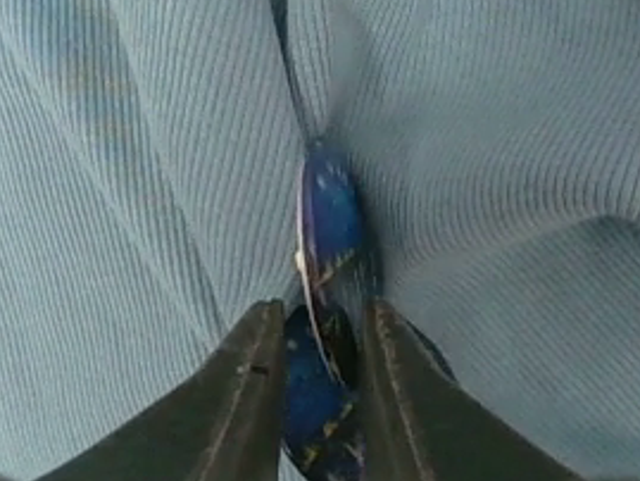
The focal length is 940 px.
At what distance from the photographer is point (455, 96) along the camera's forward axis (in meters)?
0.159

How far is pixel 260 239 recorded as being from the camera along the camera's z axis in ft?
0.515

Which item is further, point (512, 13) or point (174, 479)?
point (512, 13)

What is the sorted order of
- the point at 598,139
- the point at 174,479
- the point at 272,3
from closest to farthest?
the point at 174,479, the point at 598,139, the point at 272,3

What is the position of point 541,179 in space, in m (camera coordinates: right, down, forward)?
(0.034, -0.009, 0.143)

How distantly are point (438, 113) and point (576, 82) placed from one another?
0.076ft

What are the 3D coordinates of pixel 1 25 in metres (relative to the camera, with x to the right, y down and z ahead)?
(-0.062, -0.042, 0.179)

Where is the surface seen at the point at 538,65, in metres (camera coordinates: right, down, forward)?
(0.037, -0.030, 0.156)

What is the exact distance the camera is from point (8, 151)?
0.196 metres

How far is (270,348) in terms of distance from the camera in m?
0.121

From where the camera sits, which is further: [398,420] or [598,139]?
[598,139]

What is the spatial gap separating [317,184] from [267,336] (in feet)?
0.111

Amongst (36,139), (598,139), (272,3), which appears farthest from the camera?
(36,139)

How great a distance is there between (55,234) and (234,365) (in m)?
0.096

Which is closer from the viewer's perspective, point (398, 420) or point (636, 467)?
point (398, 420)

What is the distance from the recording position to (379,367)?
11.4 cm

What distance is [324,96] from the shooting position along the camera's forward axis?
6.15 inches

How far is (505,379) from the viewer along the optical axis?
180mm

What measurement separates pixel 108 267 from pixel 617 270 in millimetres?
100

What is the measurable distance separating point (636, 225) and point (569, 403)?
0.048m

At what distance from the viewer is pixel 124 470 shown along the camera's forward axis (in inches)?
3.24

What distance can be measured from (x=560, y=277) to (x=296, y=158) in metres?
0.055

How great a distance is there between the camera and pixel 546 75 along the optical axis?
0.155 m
